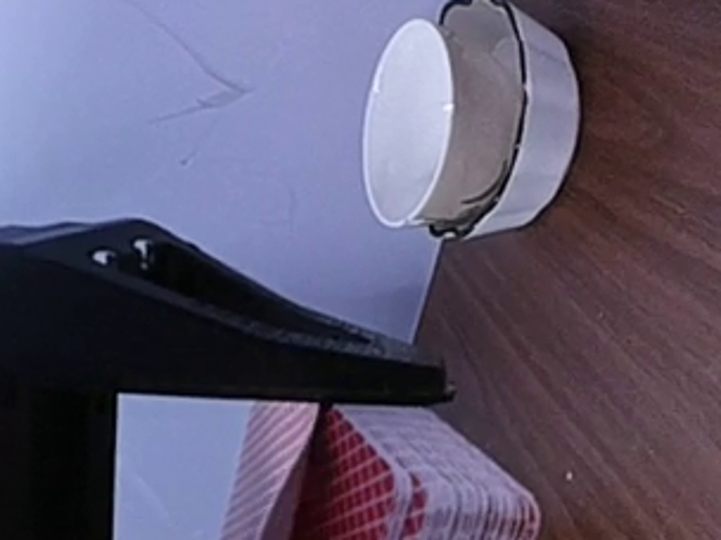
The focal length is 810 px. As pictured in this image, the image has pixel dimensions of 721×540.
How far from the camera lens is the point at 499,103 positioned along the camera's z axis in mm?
393

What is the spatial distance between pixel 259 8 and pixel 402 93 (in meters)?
0.120

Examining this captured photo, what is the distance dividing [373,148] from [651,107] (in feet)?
0.590

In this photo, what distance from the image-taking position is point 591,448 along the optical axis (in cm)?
38.0

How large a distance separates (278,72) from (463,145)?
18.9 centimetres

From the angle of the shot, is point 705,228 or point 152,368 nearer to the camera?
point 152,368

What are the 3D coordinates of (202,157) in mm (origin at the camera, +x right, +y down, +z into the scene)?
(-107, -78, 546)

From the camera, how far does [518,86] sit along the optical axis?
392 millimetres

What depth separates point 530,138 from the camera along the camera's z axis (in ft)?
1.282

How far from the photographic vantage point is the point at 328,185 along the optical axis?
1.908 feet

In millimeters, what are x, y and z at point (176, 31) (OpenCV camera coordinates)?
(-116, -157, 501)

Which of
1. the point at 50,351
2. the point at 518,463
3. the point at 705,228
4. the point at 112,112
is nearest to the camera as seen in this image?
the point at 50,351

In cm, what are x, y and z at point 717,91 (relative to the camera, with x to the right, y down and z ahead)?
(15.4, -7.7, 31.9)

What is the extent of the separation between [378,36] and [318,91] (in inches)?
2.20

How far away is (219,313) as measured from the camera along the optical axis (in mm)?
130

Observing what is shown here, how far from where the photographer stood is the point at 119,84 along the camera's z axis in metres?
0.506

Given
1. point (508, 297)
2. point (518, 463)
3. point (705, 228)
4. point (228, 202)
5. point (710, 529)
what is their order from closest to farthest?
1. point (710, 529)
2. point (705, 228)
3. point (518, 463)
4. point (508, 297)
5. point (228, 202)

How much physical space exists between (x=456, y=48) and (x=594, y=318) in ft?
0.492

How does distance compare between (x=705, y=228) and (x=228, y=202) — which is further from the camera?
(x=228, y=202)

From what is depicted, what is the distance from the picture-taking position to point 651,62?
35.9 centimetres

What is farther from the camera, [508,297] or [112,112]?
[112,112]

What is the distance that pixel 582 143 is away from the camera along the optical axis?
410 mm

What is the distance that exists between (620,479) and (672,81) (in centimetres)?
18.2
